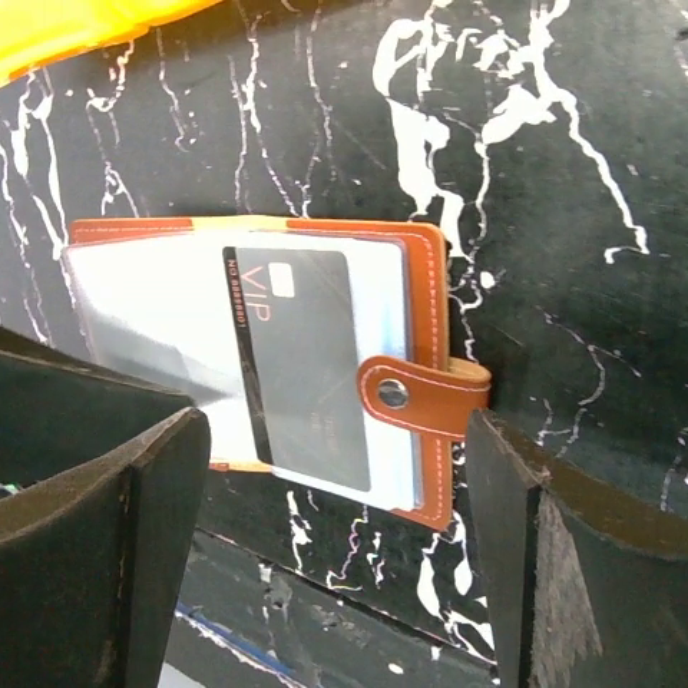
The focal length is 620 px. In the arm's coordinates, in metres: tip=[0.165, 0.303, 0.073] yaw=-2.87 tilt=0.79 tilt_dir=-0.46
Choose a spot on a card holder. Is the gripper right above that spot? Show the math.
Card holder: at (420, 393)
Where the gripper would land: (421, 369)
Gap right in the picture ≈ 0.001 m
Gap up in the picture ≈ -0.008 m
Picture right, in the arm's axes = (cos(yaw), sin(yaw)) = (cos(-2.87), sin(-2.87)) = (-0.963, -0.268)
Picture up, in the arm's axes = (-sin(yaw), cos(yaw)) = (0.268, -0.963)
Move = gap right × picture right + gap up × picture up = 0.001 × (-0.963, -0.268) + (-0.008) × (0.268, -0.963) = (-0.003, 0.007) m
Goal = tip + move = (0.165, 0.303) + (-0.003, 0.007) = (0.162, 0.310) m
Distance to move = √((-0.003)² + 0.007²) = 0.008 m
Lined up (within 0.02 m)? 0.008 < 0.02, so yes
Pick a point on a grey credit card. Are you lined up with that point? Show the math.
Grey credit card: at (290, 285)
Where the gripper would land: (421, 369)
Gap right in the picture ≈ -0.053 m
Gap up in the picture ≈ 0.015 m
Picture right, in the arm's axes = (cos(yaw), sin(yaw)) = (cos(-2.87), sin(-2.87)) = (-0.963, -0.268)
Picture up, in the arm's axes = (-sin(yaw), cos(yaw)) = (0.268, -0.963)
Move = gap right × picture right + gap up × picture up = -0.053 × (-0.963, -0.268) + 0.015 × (0.268, -0.963) = (0.055, 0.000) m
Goal = tip + move = (0.165, 0.303) + (0.055, 0.000) = (0.220, 0.303) m
Distance to move = √(0.055² + 0.000²) = 0.055 m
Lined up (within 0.02 m)? 0.055 ≥ 0.02, so no
